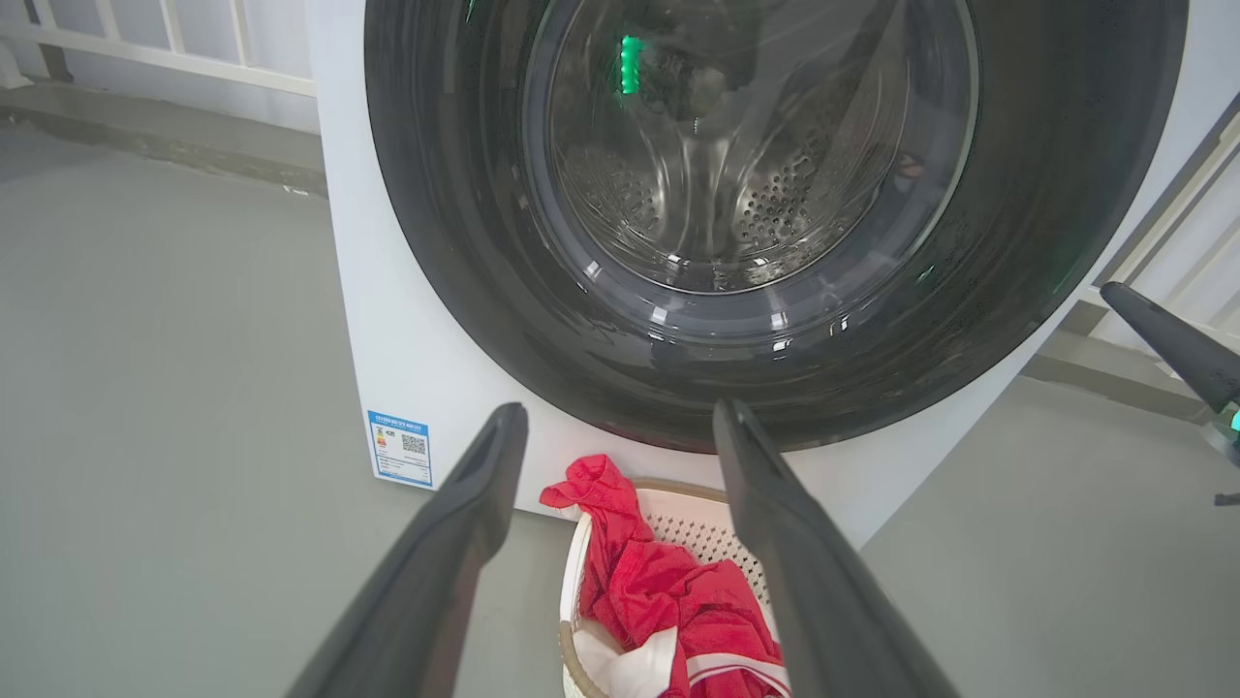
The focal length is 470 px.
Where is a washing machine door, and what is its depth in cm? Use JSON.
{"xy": [1018, 241], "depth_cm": 30.5}
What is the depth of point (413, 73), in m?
0.29
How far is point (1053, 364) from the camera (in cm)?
129.1
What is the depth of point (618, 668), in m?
0.41
